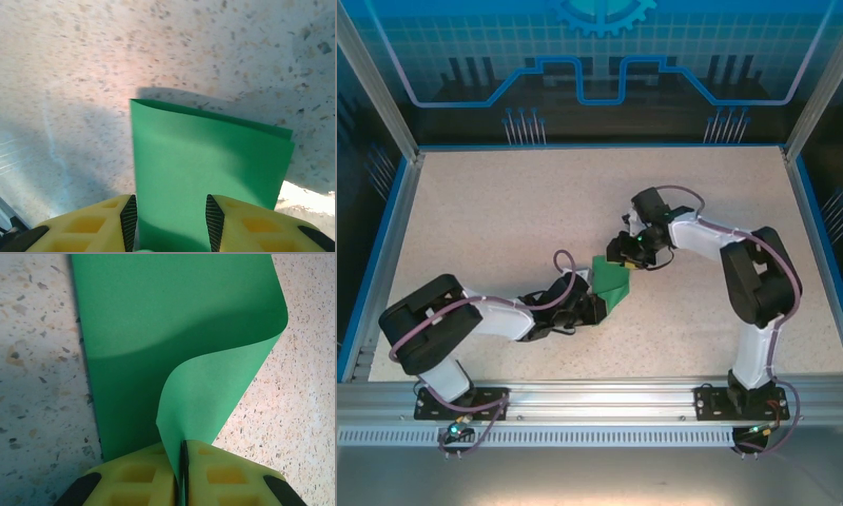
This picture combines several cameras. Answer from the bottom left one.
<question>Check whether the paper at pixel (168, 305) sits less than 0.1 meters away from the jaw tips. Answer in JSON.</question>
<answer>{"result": true}</answer>
